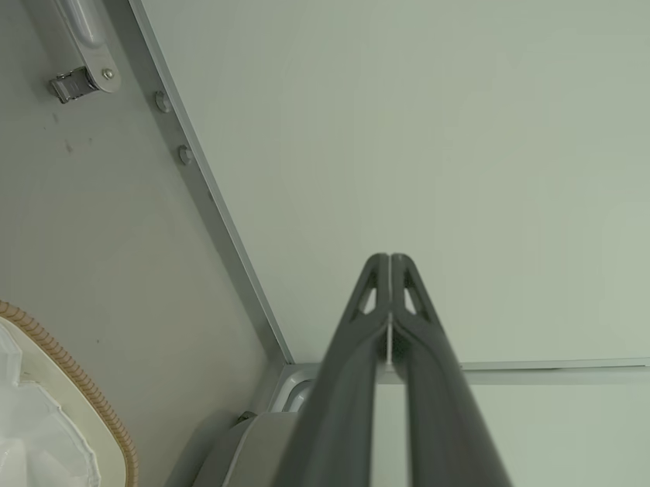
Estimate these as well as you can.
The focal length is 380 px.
Prompt: I'd like to know the distance between the surface at column 52, row 173 and the basket at column 76, row 380. Report lengths in inches. Leave out the unit.
Response: 11.4

Prompt: Which is closest to the camera between the surface at column 527, row 413 and the basket at column 76, row 380?
Response: basket at column 76, row 380

Prompt: Answer this for the image: the surface at column 52, row 173 closer to the camera than the surface at column 494, row 353?
Response: yep

Prompt: Distance of the surface at column 20, row 399 from the lens (inches)? Leave out the unit.
Response: 15.5

Prompt: What's the difference between how far the surface at column 358, row 184 is and how far the surface at column 375, row 73 is from the camera (inches)? Leave out the unit.
Response: 4.1

Prompt: Need depth of the surface at column 490, row 71 from the camera. Report lengths in inches. Leave out the unit.
Response: 19.9

